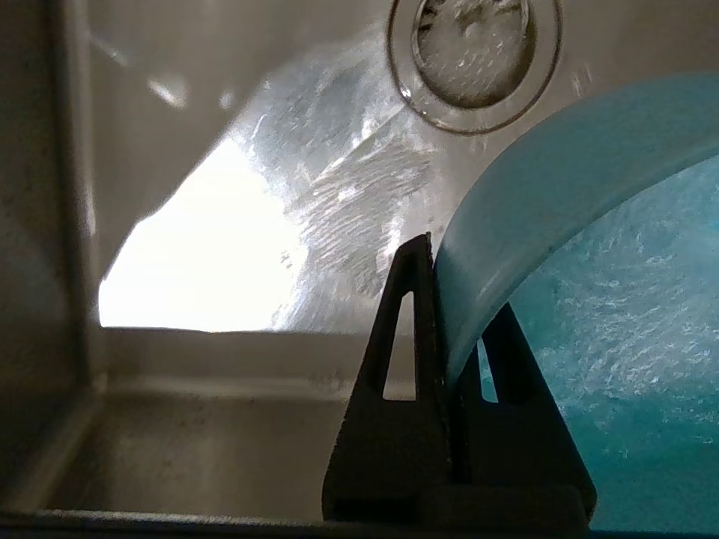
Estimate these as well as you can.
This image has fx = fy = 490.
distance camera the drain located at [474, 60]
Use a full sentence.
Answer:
The distance from the camera to the drain located at [474, 60] is 30.2 centimeters.
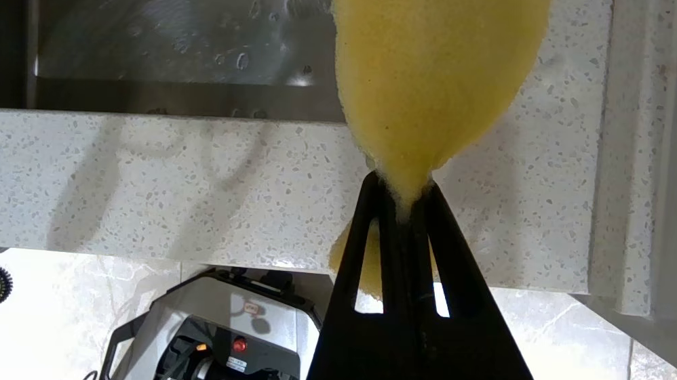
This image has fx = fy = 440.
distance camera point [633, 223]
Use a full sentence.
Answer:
The distance from the camera to point [633, 223] is 22.1 centimeters.
